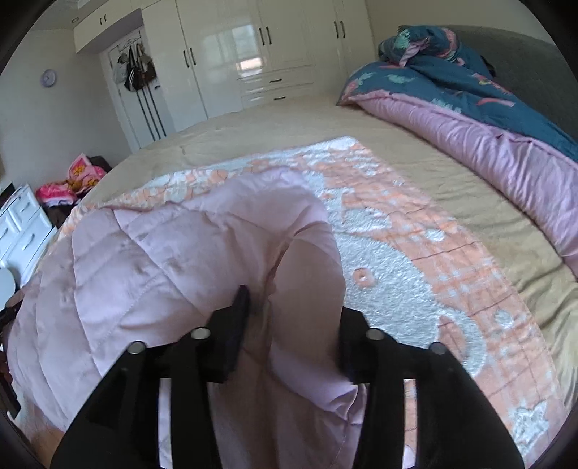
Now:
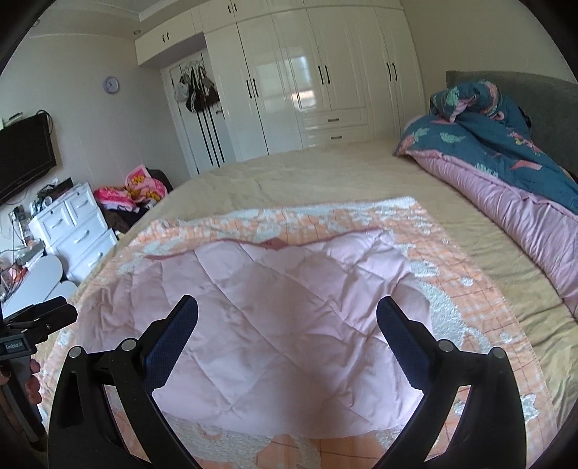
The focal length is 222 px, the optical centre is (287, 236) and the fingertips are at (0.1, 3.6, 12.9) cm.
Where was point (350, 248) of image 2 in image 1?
[227, 192]
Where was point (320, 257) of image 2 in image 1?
[192, 213]
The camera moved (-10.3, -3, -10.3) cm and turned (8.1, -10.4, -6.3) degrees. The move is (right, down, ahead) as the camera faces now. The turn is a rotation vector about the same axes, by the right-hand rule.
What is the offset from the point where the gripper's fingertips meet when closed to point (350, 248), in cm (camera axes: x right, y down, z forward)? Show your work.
Same point in image 1: (227, 192)
Lens distortion: small
Without the rotation = (227, 192) rotated by (-8.1, 10.4, 6.3) degrees = (273, 221)
Shift in x = 273 - 350 = -77 px
Pixels from centre = 273 - 287 = -14 px
Depth = (focal length · move right - pixels from centre · move ahead) / shift = (222 · (-10.3) - (-14) · (-10.3)) / (-77) = (-2286.6 - 144.2) / (-77) = -2430.8 / (-77) = 31.6 cm
Right of the camera ≈ 9.2 cm
Down from the camera ≈ 1.7 cm
Offset = (right, down, depth) - fingertips = (9.2, 1.7, 31.6) - (0.1, 3.6, 12.9) = (9.1, -1.9, 18.7) cm
If I closed now, would that point be between the fingertips? no
